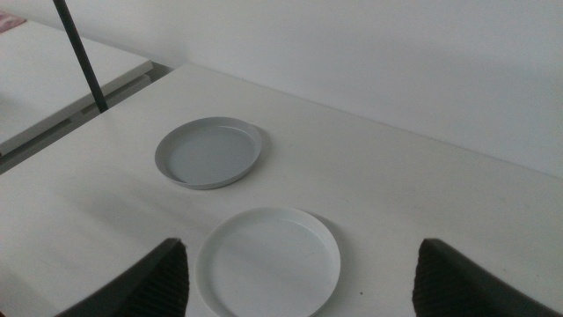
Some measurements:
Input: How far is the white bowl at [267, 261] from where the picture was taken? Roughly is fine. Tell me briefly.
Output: That's 522 mm.
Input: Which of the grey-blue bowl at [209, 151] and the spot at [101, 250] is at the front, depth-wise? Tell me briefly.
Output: I'd say the spot at [101, 250].
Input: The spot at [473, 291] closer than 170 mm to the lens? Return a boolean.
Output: true
